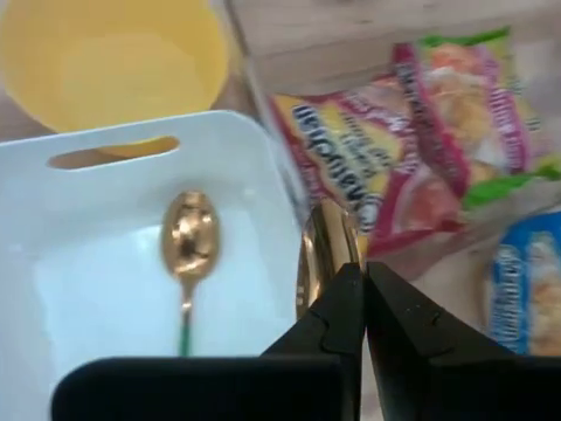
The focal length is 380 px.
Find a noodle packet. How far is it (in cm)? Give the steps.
Pixel: (346, 128)
Edge pixels: (332, 94), (407, 245)
Size in the image = sqrt((407 - 332)**2 + (245 - 94)**2) = 169 px
True size ~ 10.6 cm
Distance from the camera = focal length * true size / size in the image = 380 * 10.6 / 169 = 23.8 cm
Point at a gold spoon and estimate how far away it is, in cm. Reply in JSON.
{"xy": [331, 232], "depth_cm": 11.1}
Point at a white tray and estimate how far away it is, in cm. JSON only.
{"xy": [74, 298], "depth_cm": 20.8}
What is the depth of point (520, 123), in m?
0.270
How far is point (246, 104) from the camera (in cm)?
27.2
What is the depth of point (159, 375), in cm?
3.5
